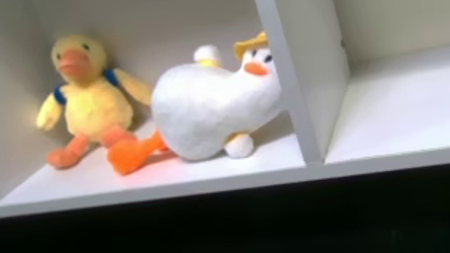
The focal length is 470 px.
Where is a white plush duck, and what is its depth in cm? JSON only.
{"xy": [213, 102], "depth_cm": 35.1}
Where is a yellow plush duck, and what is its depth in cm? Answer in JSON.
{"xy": [91, 101], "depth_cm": 46.0}
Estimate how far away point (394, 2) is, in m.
0.450
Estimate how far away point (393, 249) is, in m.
0.360
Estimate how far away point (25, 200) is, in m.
0.411
